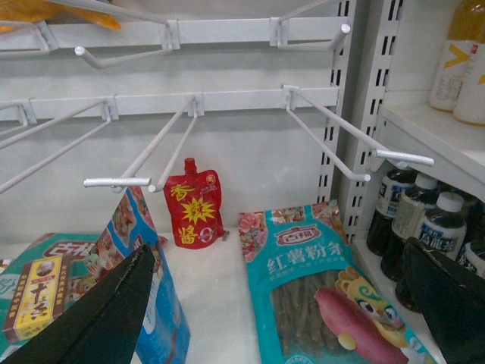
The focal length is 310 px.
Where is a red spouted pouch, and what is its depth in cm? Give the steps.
Position in the image: (195, 212)
Endpoints: (168, 207), (220, 198)
Size in the image = sqrt((220 - 168)^2 + (207 - 198)^2) = 53 px
Physical size ≈ 9.2 cm
Depth = focal length * physical size / size in the image = 310 * 9.2 / 53 = 53.8 cm
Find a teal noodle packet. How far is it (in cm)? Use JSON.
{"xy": [323, 296], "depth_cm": 41.0}
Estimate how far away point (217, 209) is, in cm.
55.6
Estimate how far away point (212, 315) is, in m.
0.44
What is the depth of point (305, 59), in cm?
47.1
